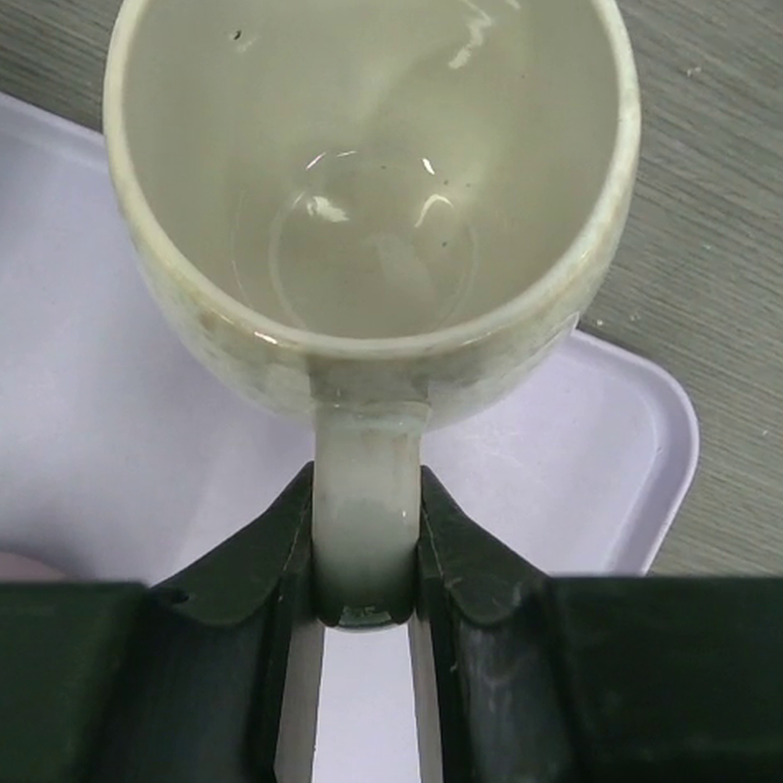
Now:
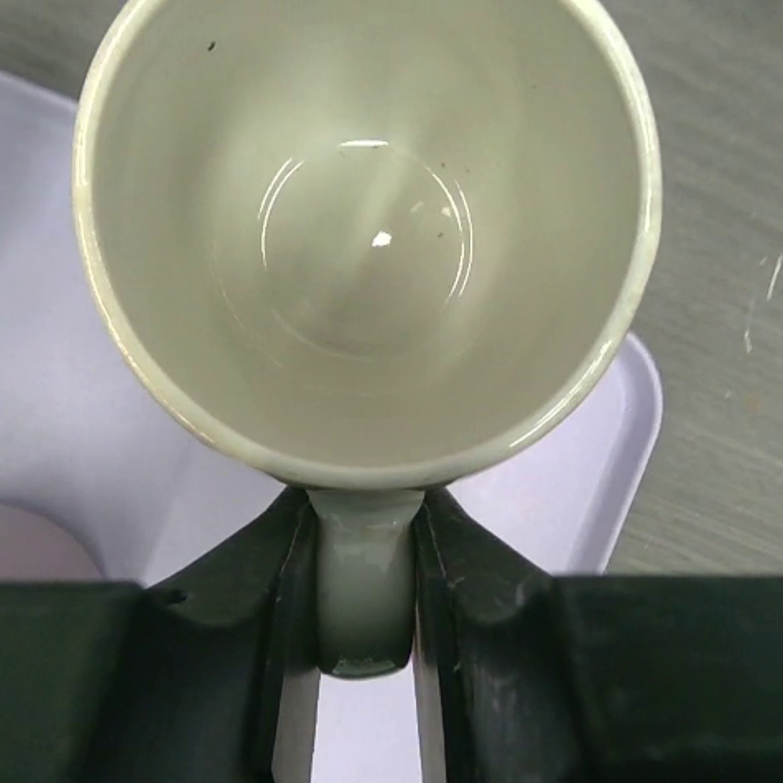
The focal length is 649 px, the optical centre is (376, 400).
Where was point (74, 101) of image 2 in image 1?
[63, 108]
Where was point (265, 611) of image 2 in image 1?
on the gripper
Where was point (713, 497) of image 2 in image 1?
[740, 535]
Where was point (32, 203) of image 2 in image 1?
[19, 225]
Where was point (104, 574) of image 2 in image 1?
hidden
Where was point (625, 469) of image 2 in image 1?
[653, 511]
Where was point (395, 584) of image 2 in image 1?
moved
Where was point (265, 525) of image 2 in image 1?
on the gripper
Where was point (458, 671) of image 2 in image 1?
on the gripper
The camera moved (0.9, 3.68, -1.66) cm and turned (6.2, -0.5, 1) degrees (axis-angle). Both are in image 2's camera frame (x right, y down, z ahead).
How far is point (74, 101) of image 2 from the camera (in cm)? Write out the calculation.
Same point in image 1: (63, 108)
Lens distortion: small
Corrected for the turn = (63, 108) rotated by (-6.2, 0.5, -1) degrees = (78, 195)
Shift in y = 195 − 101 = 94 px
Pixels from centre = 195 − 400 = -205 px
Depth = (focal length × move down − pixels from centre × move ahead) ÷ shift = (649 × 3.68 − (-205) × (-1.66)) ÷ 94 = (2388.32 − 340.3) ÷ 94 = 2048.02 ÷ 94 = 21.8 cm
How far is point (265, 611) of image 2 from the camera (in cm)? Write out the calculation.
Same point in image 1: it moves with the camera, so can't triangulate
Depth by eye ≈ 7.1 cm
